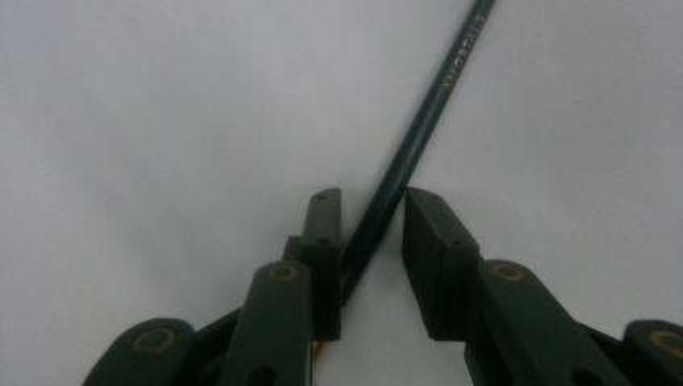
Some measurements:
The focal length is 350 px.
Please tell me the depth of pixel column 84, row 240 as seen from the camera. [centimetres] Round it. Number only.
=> 11
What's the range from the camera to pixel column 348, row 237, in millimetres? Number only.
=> 99
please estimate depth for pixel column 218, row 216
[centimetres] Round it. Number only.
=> 11
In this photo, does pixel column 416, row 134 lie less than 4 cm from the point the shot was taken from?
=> No
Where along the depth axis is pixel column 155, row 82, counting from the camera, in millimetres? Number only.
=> 106
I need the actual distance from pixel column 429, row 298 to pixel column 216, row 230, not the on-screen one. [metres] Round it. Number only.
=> 0.07
